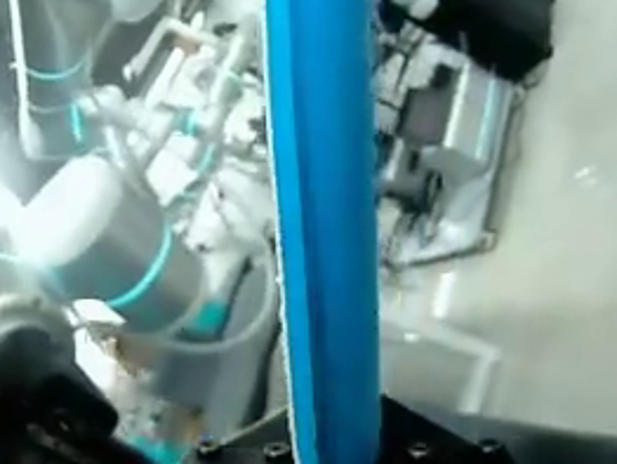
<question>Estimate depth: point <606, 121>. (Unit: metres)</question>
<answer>around 1.366 m</answer>
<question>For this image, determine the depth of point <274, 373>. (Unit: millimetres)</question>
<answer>around 1286 mm</answer>
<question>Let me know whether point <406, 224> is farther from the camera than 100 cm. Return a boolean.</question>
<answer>true</answer>
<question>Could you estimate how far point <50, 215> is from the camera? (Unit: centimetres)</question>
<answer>around 35.0 cm</answer>
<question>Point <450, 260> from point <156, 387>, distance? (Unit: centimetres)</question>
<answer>around 143.2 cm</answer>
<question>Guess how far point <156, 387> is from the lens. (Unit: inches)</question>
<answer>around 84.3 in</answer>
